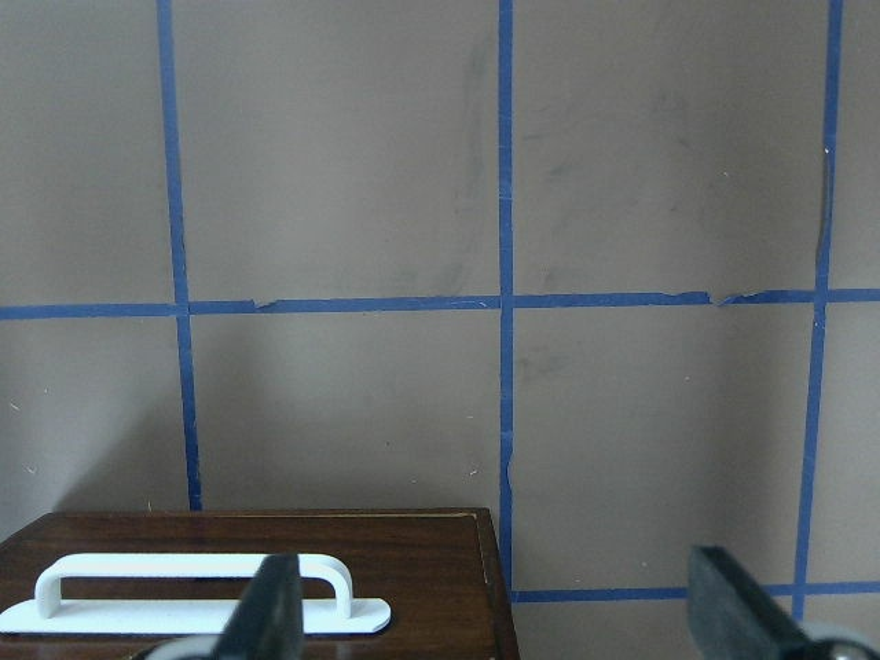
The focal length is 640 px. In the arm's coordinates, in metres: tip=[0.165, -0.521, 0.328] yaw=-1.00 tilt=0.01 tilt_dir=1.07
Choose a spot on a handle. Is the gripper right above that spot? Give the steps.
Handle: at (90, 564)
Going straight down, the gripper lands at: (461, 368)
Error right in the picture ≈ -0.207 m
Error up in the picture ≈ -0.080 m
Picture right, in the arm's axes = (cos(yaw), sin(yaw)) = (cos(-1.00), sin(-1.00)) = (0.540, -0.841)
Picture up, in the arm's axes = (-sin(yaw), cos(yaw)) = (0.841, 0.540)
Move = error right · picture right + error up · picture up = -0.207 · (0.540, -0.841) + (-0.080) · (0.841, 0.540) = (-0.179, 0.131) m
New position = tip + move = (0.165, -0.521) + (-0.179, 0.131) = (-0.014, -0.390) m
Length of the move = √((-0.179)² + 0.131²) = 0.222 m
Lined up (within 0.02 m)? 0.222 ≥ 0.02, so no
